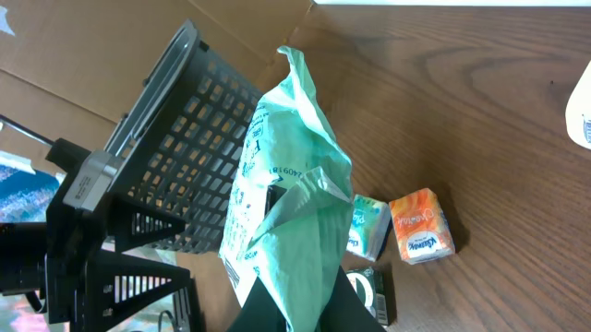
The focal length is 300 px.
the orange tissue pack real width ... 6 centimetres
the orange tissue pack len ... 8 centimetres
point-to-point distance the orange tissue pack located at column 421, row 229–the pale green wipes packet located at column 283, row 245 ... 30 centimetres
